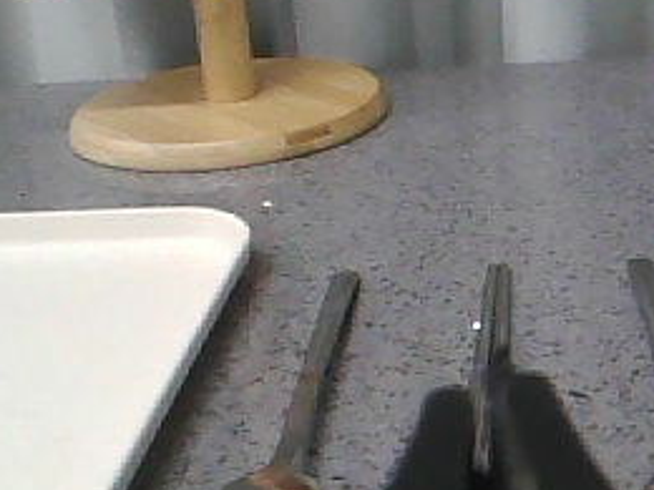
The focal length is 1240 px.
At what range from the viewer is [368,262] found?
439 millimetres

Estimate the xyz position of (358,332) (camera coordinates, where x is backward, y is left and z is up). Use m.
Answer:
(-0.390, -0.010, -0.027)

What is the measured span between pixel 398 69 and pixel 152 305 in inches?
11.69

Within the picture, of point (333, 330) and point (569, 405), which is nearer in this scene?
point (569, 405)

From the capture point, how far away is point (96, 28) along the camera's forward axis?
703 mm

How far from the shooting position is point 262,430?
1.132ft

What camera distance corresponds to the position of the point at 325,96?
59.1cm

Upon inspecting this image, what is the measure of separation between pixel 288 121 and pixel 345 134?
27mm

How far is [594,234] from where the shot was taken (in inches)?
17.32

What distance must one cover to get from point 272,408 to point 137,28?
1.279 ft

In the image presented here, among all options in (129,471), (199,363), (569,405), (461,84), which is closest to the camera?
(129,471)

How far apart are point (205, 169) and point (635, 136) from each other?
18.9 centimetres

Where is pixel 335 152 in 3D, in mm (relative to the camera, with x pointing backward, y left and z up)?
(-550, -4, 41)

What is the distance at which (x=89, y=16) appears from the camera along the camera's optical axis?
0.70 meters

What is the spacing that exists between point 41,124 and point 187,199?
5.76 inches

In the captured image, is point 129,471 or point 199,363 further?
point 199,363

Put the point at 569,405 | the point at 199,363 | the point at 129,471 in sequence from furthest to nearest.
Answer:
the point at 199,363
the point at 569,405
the point at 129,471

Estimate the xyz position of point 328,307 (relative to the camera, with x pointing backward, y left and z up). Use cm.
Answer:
(-40.4, -0.1, -2.0)

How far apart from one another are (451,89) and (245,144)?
131 mm

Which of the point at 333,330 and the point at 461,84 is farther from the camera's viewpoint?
the point at 461,84

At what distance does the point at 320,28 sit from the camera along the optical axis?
678 mm

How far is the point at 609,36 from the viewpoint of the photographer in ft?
2.16

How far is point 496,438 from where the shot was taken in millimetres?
101
